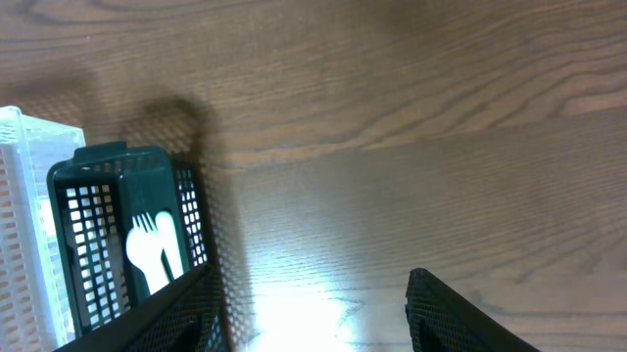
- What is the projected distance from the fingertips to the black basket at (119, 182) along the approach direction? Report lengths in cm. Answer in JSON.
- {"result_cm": 27.4}
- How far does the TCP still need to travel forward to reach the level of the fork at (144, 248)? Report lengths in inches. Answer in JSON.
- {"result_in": 9.3}
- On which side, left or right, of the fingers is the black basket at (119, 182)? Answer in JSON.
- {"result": "left"}
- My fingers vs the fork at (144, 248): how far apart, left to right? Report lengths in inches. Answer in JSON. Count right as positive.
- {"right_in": -7.9}
